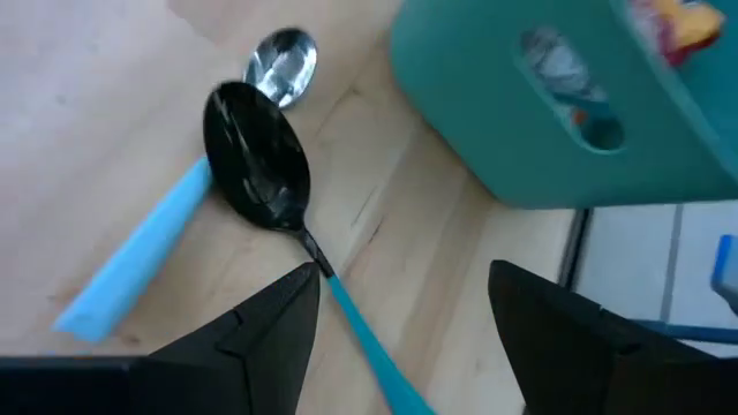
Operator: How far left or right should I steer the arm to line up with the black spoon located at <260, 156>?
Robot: 2.3 inches left
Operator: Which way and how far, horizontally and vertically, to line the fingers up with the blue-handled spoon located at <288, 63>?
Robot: 2.0 inches left, 2.4 inches up
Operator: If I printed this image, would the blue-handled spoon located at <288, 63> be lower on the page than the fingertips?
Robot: no
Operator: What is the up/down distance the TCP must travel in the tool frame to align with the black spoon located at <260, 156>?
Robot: 0.9 inches up
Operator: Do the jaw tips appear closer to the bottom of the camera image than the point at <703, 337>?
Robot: no
